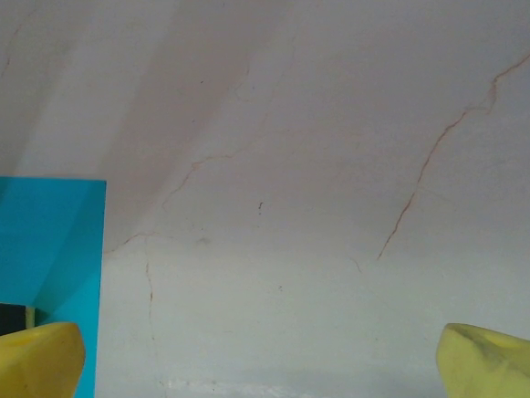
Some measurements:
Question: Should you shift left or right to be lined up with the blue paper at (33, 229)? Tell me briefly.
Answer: The blue paper at (33, 229) lies to the gripper's left.

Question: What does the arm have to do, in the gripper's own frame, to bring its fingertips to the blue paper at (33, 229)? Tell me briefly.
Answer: You'd move 14.6cm to the left, 4.0cm down and 13.1cm forward.

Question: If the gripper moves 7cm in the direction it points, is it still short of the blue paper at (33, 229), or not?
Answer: yes

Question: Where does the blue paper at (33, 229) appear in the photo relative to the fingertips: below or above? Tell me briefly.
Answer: In the photo, the blue paper at (33, 229) is above the fingertips.

